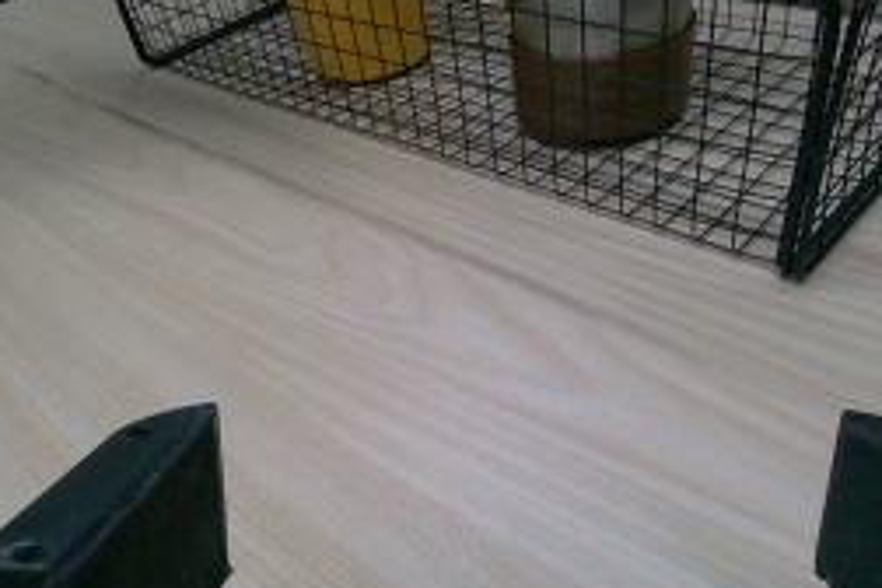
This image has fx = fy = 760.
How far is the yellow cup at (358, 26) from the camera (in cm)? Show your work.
True size: about 5.9 cm
Edge pixels: (295, 26), (425, 26)
Apparent size = 425 - 295 = 130 px
Distance = focal length * true size / apparent size = 760 * 5.9 / 130 = 34.5 cm
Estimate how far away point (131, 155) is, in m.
0.341
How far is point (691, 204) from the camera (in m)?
0.251
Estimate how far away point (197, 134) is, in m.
0.346
